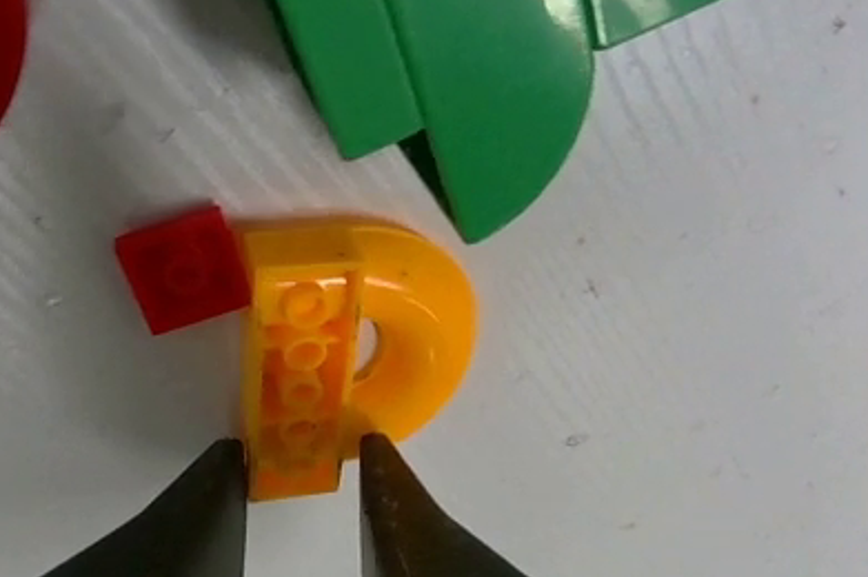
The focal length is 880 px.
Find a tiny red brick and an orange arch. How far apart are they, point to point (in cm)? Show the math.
Tiny red brick: at (178, 269), depth ~ 12.8 cm
Orange arch: at (414, 331), depth ~ 14.1 cm
Offset in the image plane ~ 3.7 cm
Depth offset = 14.1 - 12.8 = 1.3 cm
Distance = sqrt(offset in the image plane**2 + depth offset**2) = sqrt(3.7**2 + 1.3**2) = 3.9 cm
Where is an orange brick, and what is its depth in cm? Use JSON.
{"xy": [303, 358], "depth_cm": 13.8}
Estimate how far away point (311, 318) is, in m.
0.134
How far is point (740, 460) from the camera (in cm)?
18.7
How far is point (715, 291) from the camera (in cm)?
15.7
